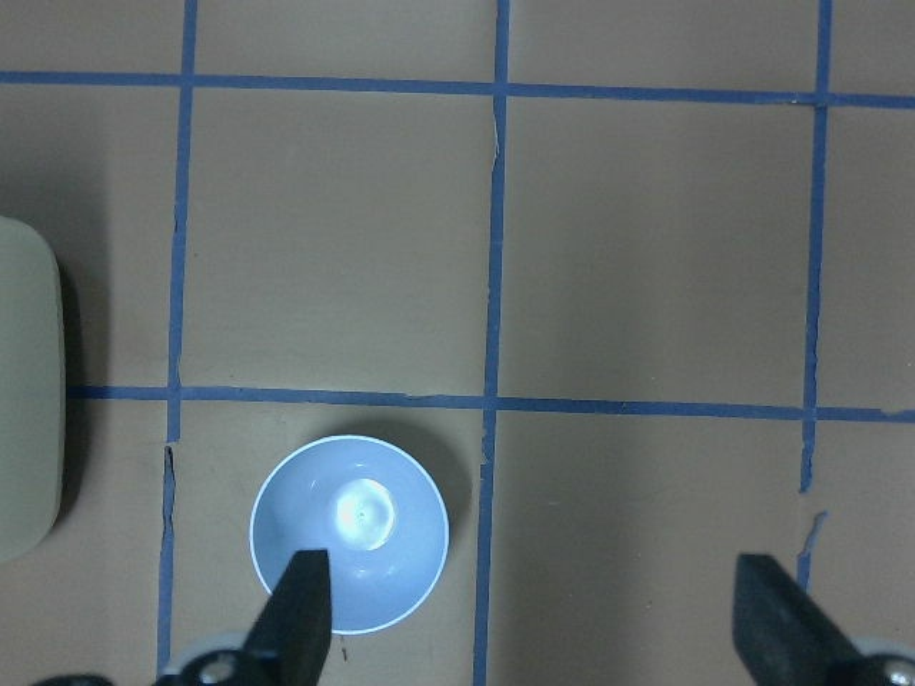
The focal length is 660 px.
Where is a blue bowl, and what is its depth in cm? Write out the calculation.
Position in the image: (350, 496)
Edges: (267, 479), (435, 582)
Size in the image = sqrt((435 - 267)^2 + (582 - 479)^2) = 197 px
True size ≈ 13.7 cm
Distance from the camera = focal length * true size / size in the image = 660 * 13.7 / 197 = 45.9 cm
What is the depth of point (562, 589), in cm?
50.3
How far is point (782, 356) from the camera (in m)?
0.500
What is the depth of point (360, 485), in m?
0.498
